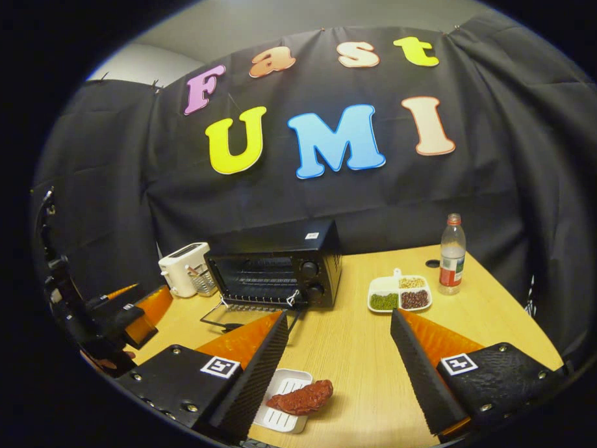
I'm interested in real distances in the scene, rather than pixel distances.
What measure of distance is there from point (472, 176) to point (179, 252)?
1.18 metres

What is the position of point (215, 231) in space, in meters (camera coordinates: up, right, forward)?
(-0.036, -0.395, 0.935)

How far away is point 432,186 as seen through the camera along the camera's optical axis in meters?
0.62

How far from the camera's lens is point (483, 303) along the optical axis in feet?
0.96

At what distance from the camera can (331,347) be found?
0.34 meters

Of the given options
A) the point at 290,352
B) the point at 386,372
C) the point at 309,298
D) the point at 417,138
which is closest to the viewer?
the point at 386,372

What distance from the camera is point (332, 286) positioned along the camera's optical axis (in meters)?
0.47

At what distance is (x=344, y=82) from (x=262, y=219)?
0.73 metres

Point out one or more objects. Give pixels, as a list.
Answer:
- small white tray (280, 414)
- oven (284, 268)

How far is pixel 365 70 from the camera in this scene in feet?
1.97

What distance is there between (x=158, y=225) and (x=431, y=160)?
1320 mm

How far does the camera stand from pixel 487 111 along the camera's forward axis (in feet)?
1.49

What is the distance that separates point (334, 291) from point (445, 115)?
31.96 inches

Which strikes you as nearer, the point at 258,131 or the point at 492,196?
the point at 492,196

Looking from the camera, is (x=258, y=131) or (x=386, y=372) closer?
(x=386, y=372)

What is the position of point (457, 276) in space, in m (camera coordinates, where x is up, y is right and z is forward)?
(-0.138, 0.356, 0.360)

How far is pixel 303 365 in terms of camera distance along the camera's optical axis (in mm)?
303

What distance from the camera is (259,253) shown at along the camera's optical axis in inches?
18.61
